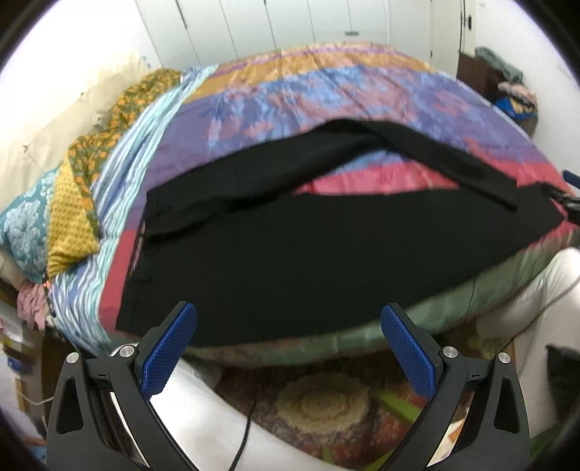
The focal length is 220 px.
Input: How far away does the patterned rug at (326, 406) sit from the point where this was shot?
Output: 53.3 centimeters.
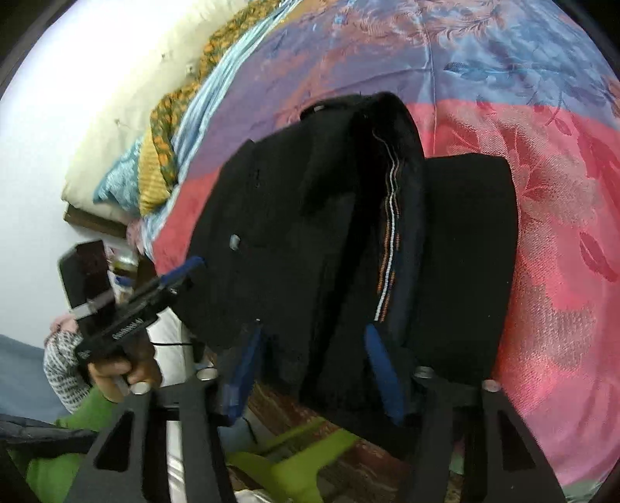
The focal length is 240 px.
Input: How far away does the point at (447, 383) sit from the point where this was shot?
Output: 6.4 centimeters.
